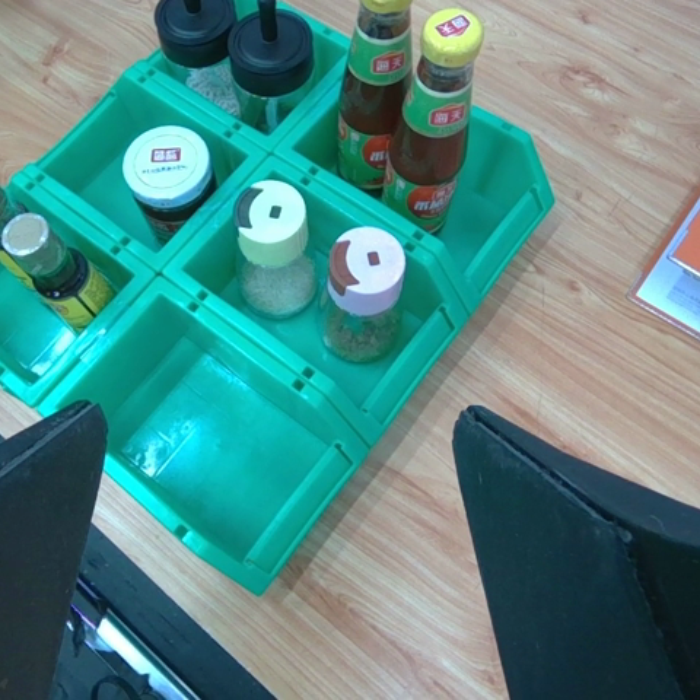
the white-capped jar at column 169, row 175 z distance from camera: 43 cm
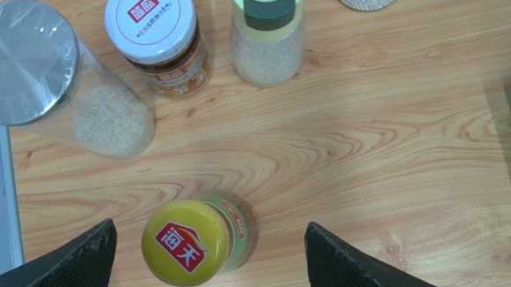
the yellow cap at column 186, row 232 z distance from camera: 14 cm
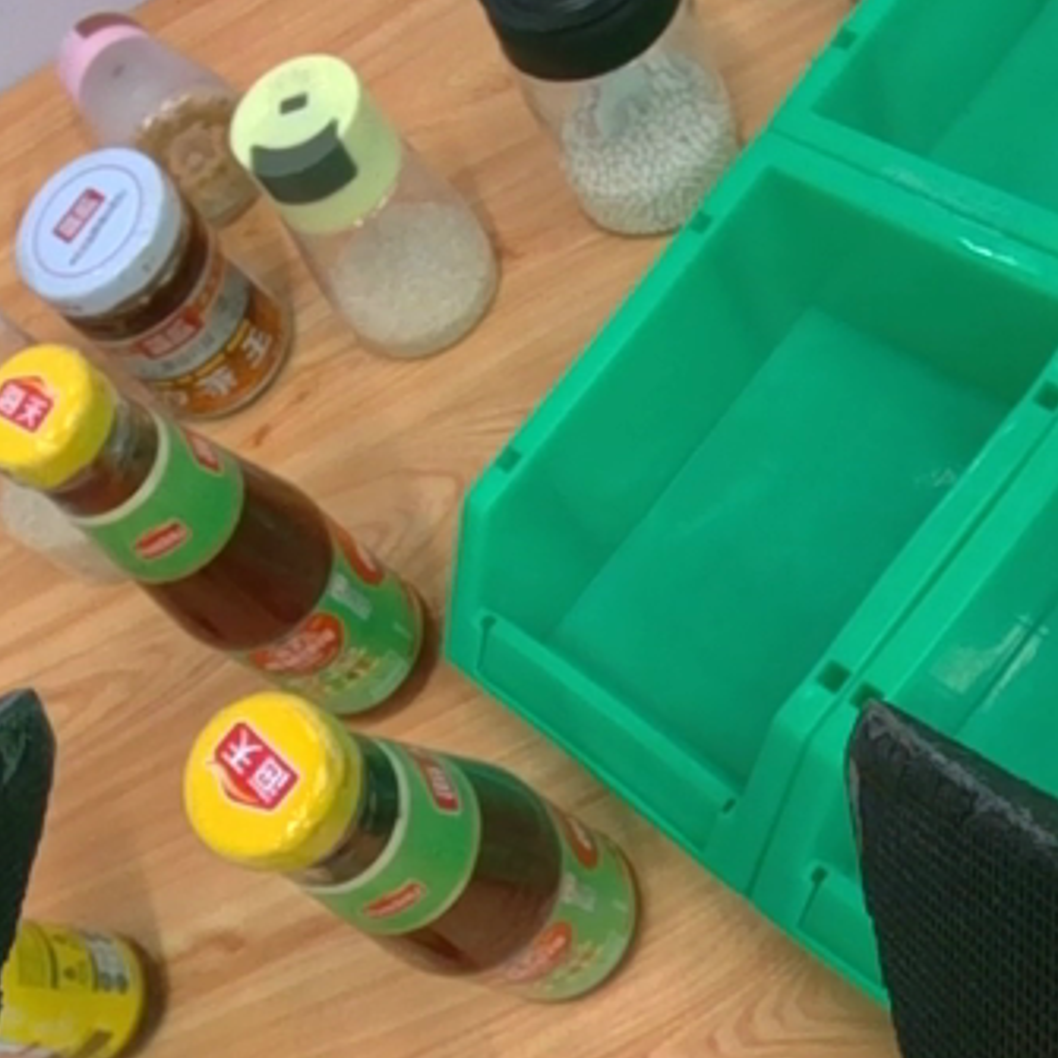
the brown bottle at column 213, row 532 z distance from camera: 35 cm
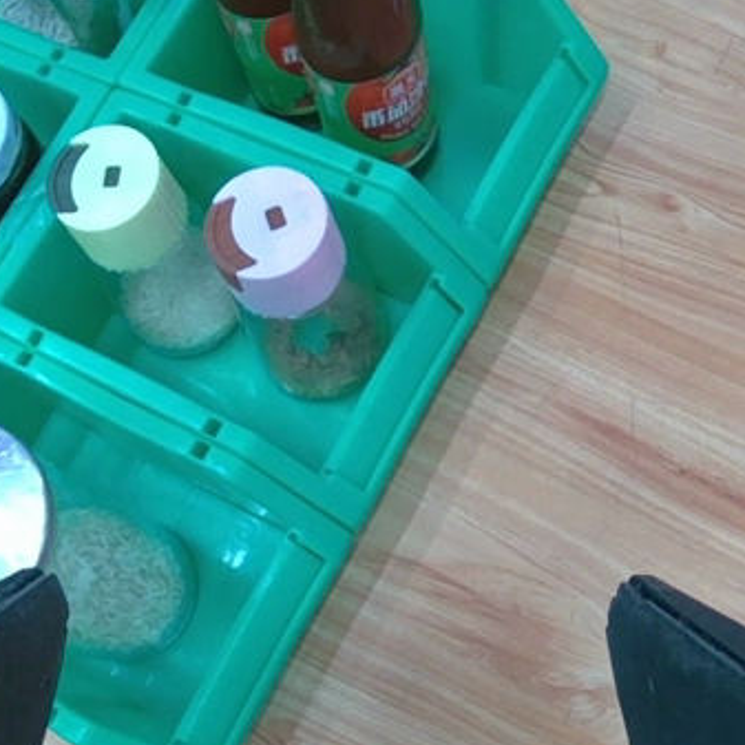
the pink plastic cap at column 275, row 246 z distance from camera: 34 cm
